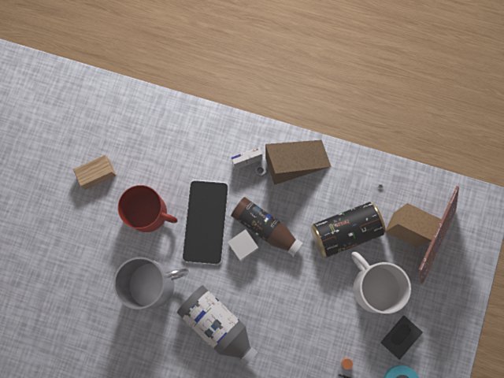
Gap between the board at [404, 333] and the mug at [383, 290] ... 23 millimeters
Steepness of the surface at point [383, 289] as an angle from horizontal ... 0°
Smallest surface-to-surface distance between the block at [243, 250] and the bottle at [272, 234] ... 5 millimeters
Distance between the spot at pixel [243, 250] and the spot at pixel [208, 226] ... 89 millimeters
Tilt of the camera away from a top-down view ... 11°
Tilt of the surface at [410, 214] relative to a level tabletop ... 0°
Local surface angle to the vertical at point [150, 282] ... 90°
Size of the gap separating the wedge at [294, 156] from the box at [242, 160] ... 6 millimeters
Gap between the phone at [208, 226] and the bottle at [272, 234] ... 12 millimeters
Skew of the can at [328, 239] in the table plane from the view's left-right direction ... 21°
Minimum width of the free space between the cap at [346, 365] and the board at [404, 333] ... 63 millimeters
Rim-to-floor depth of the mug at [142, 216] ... 67 millimeters
